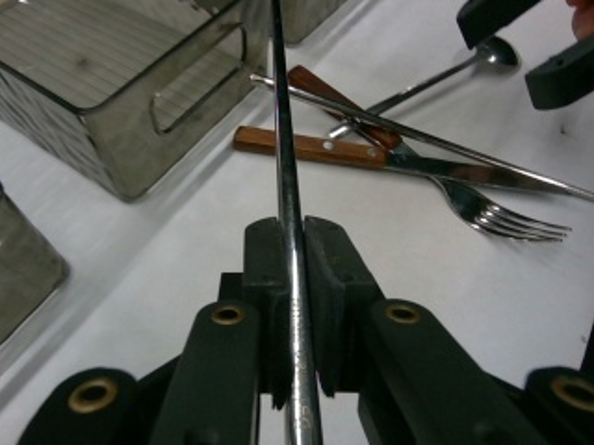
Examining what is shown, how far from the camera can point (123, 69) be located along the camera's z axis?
297 millimetres

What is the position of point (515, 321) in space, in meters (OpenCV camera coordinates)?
(0.111, 0.051, 0.217)

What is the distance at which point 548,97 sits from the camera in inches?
7.15

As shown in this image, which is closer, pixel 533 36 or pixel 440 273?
pixel 440 273

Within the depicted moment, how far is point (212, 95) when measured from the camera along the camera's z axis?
24.9 centimetres

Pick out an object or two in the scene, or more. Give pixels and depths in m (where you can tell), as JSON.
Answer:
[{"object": "metal spoon", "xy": [474, 60], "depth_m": 0.312}, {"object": "chopstick", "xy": [284, 167]}]

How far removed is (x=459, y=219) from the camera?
24.8cm

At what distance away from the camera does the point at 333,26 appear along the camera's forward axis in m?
0.341

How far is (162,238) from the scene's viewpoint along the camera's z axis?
0.227 meters

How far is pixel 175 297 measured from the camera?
209 millimetres

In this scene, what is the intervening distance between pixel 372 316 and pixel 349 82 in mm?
265

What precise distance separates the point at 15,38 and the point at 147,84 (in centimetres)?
21.8

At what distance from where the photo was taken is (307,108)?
289 millimetres

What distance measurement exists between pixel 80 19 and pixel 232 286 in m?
0.354

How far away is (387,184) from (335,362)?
193mm

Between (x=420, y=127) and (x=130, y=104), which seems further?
(x=420, y=127)

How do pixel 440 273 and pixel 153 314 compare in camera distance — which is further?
pixel 440 273

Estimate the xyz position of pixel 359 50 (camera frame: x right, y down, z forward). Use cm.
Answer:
(4.9, -13.7, 32.6)
